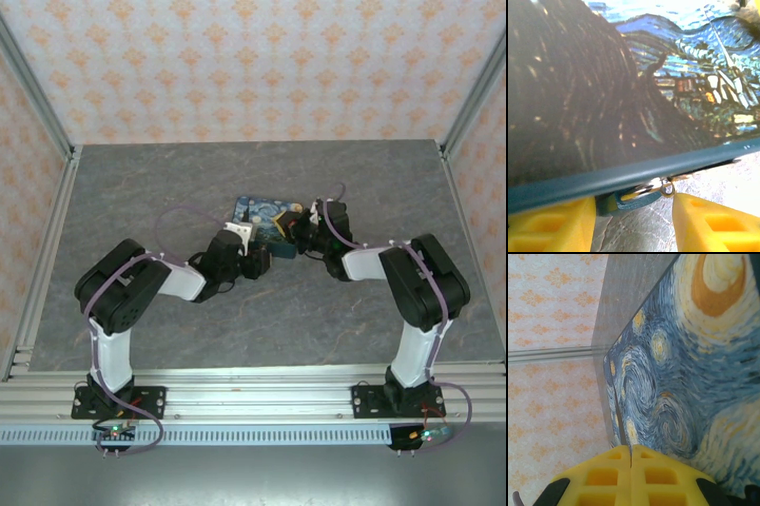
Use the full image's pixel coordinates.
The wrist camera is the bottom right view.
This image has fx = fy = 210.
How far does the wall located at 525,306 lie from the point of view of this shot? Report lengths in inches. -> 20.1 in
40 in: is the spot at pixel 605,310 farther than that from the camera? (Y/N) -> N
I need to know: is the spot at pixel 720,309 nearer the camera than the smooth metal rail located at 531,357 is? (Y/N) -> Y
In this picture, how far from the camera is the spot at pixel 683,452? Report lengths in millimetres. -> 93 mm
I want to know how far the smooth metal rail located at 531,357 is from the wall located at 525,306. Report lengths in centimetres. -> 25.2 cm
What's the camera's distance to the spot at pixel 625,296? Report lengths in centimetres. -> 33.8 cm
